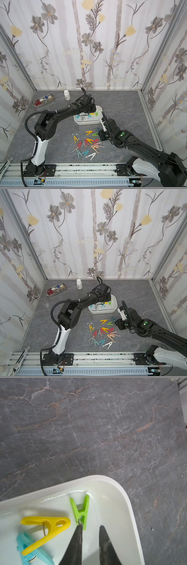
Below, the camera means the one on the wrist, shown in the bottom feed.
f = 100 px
Check whether the lime-green plastic clothespin @ x=80, y=510 lies right of the TCP.
Options: No | Yes
Answer:
No
Measured only along the gripper's pointing direction, how far away from the fingertips is the lime-green plastic clothespin @ x=80, y=510?
Options: 1.1 centimeters | 5.1 centimeters | 2.3 centimeters | 11.0 centimeters
Answer:
5.1 centimeters
